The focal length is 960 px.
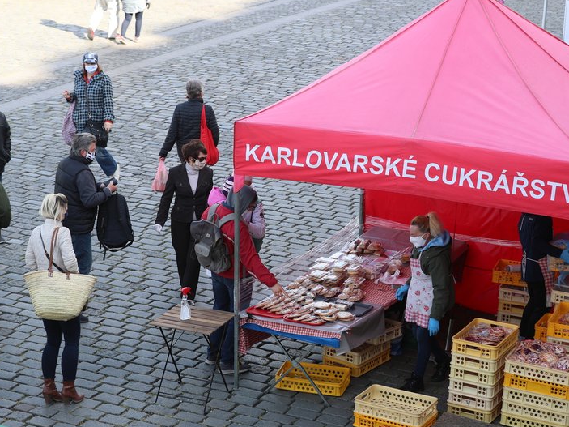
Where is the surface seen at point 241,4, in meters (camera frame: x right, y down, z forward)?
(-1.14, -5.54, 25.54)

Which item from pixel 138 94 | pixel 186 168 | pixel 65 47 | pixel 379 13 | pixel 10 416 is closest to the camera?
pixel 10 416

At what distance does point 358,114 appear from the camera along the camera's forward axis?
7743 mm

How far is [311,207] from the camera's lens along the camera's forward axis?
41.4 feet

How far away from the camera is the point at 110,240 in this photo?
903cm

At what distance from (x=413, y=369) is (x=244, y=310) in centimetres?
164

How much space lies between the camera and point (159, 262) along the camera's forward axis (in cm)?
1079

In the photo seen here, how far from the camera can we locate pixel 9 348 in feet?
28.9

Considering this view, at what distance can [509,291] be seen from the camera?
912 cm

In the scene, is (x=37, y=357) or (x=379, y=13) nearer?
(x=37, y=357)

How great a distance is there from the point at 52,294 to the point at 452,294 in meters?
3.25

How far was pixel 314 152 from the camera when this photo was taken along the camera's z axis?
7612 mm

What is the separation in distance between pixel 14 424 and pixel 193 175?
2.83m

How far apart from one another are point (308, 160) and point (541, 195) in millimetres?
1821

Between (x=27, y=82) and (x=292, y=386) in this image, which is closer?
(x=292, y=386)

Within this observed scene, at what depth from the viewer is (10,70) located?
741 inches

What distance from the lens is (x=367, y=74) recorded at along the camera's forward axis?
27.3ft

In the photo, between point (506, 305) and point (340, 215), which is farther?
point (340, 215)

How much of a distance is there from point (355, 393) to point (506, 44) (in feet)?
10.7

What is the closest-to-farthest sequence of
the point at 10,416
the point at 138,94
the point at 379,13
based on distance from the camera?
the point at 10,416 < the point at 138,94 < the point at 379,13

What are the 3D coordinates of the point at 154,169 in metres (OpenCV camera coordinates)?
(-1.86, -0.62, 13.70)

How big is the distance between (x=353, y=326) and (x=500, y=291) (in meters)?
1.95

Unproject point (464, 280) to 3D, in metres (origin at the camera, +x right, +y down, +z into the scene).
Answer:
(1.82, 0.68, 9.67)
